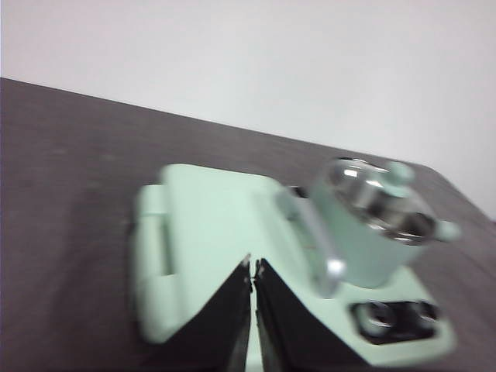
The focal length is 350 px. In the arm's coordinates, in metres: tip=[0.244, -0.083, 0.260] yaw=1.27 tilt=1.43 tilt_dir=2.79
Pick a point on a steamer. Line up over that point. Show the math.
Steamer: at (380, 232)
Spot straight below the gripper: below the image
Gap right in the image ≈ 0.176 m
Gap up in the image ≈ 0.218 m
Image right, in the arm's axes = (cos(yaw), sin(yaw)) = (cos(1.27), sin(1.27)) = (0.296, 0.955)
Image up, in the arm's axes = (-sin(yaw), cos(yaw)) = (-0.955, 0.296)
Move = gap right * image right + gap up * image up = 0.176 * (0.296, 0.955) + 0.218 * (-0.955, 0.296) = (-0.156, 0.233) m
Target = tip + move = (0.244, -0.083) + (-0.156, 0.233) = (0.088, 0.150) m
Length of the move = sqrt((-0.156)^2 + 0.233^2) = 0.280 m
Lined up before the move (within 0.02 m)? 0.280 >= 0.02, so no
